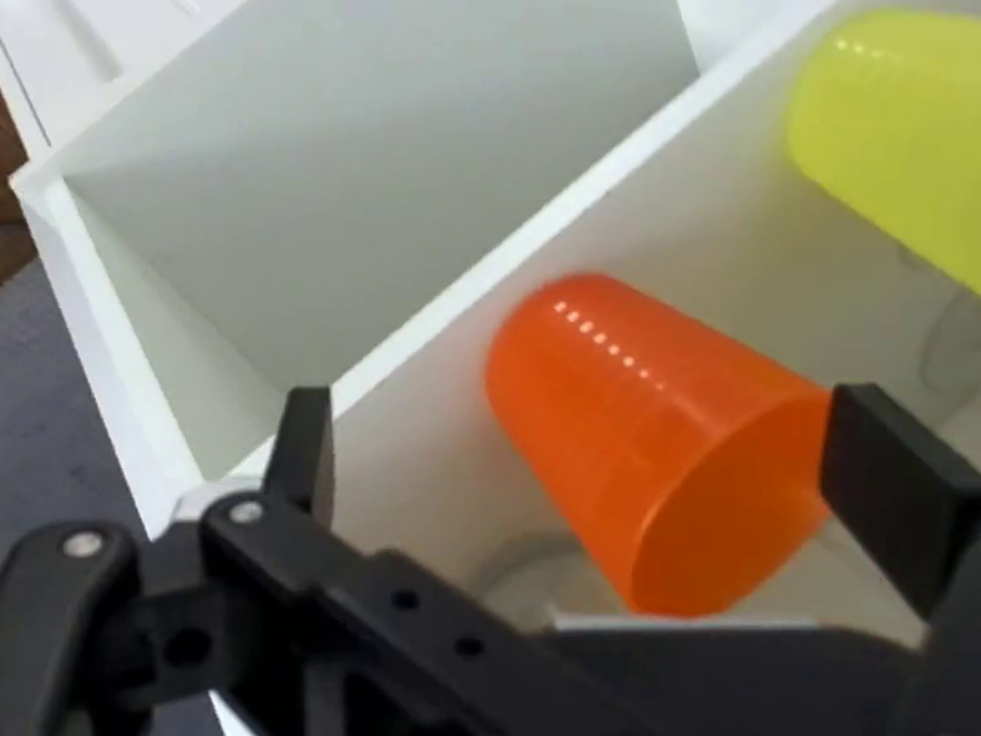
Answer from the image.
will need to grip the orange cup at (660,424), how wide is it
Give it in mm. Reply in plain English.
Edge to edge, the orange cup at (660,424) spans 65 millimeters.
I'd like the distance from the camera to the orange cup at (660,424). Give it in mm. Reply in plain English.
The orange cup at (660,424) is at a depth of 217 millimeters.
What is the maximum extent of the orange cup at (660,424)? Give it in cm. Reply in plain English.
Judging from the image, the orange cup at (660,424) is about 9.8 centimeters long.
